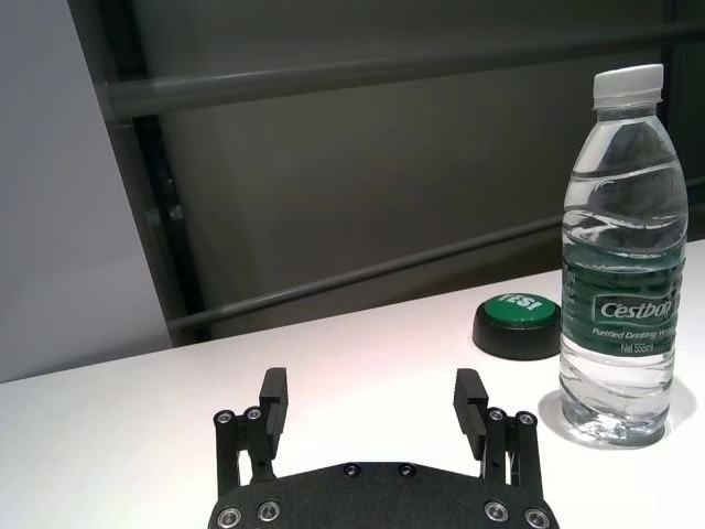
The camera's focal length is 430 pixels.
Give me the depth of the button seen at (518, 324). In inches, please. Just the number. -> 15.0
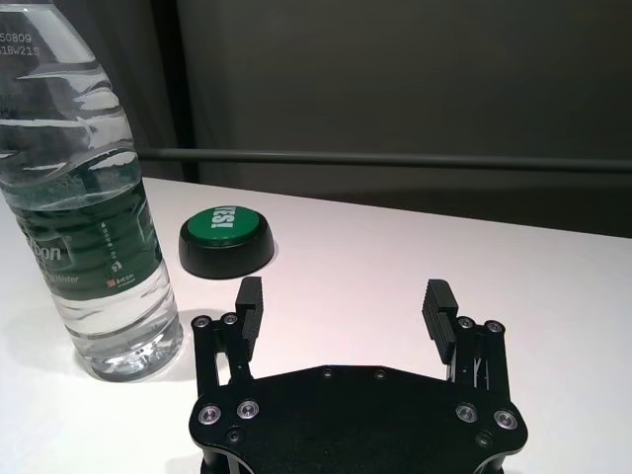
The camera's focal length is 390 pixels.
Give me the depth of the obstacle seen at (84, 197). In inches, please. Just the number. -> 6.7
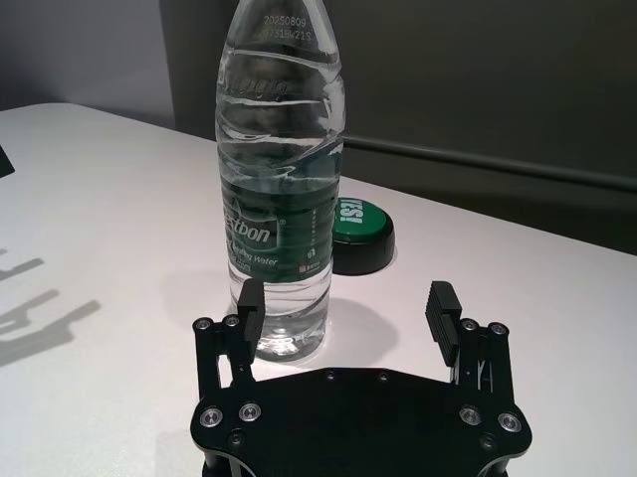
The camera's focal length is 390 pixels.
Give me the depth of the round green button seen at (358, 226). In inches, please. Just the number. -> 12.9
